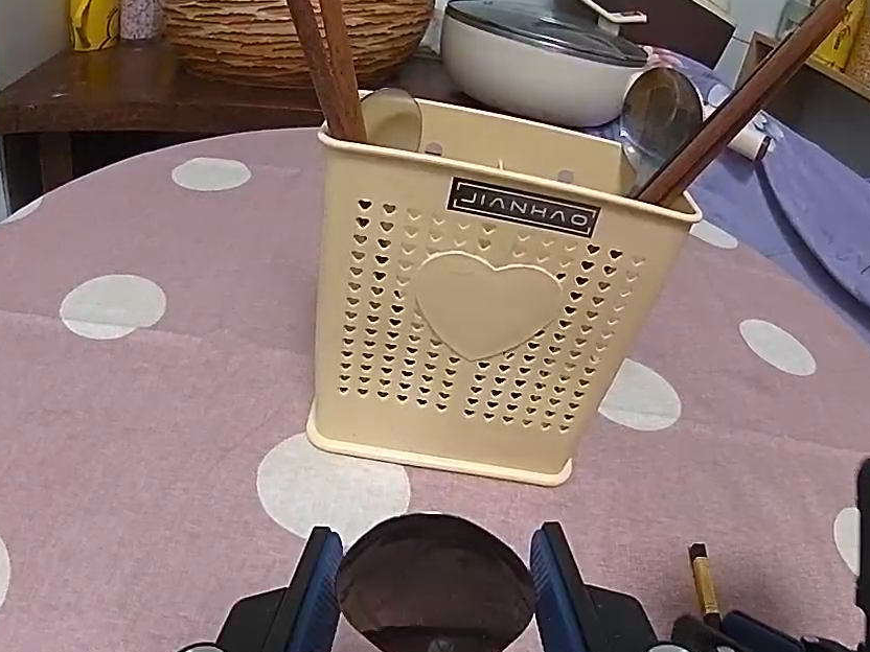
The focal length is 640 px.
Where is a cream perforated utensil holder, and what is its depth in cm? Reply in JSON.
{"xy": [490, 274], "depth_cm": 24.0}
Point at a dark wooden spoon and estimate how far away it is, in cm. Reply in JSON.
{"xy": [427, 585], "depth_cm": 11.5}
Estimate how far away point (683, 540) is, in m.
0.304
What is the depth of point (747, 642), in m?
0.222
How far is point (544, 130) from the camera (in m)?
0.268
